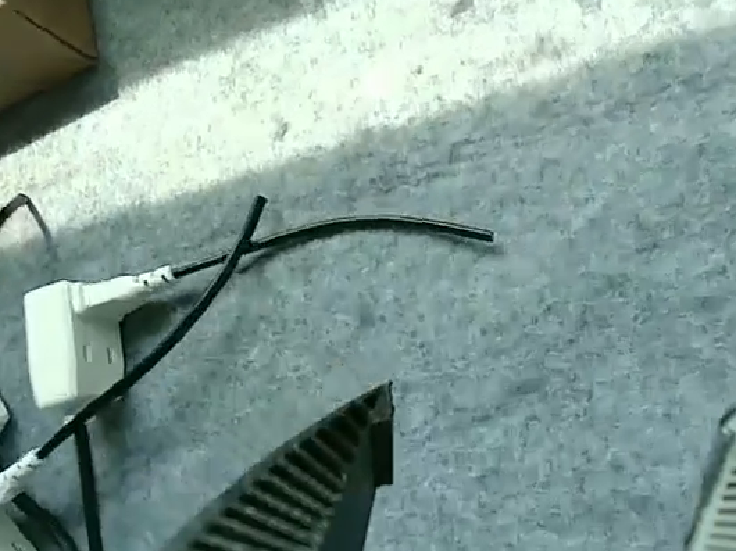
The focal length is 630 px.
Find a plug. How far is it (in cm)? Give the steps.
Pixel: (71, 317)
Endpoints: (95, 283), (109, 386)
Size in pixels = √((109 - 95)² + (386 - 283)²) = 104 px
Real size ≈ 4.0 cm
Distance from the camera = focal length × real size / size in pixels = 630 × 4.0 / 104 = 24.2 cm
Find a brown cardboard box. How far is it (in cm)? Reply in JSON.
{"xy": [35, 25], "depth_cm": 26.1}
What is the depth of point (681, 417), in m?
0.193
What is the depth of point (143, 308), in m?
0.261
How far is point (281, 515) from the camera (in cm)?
9.1
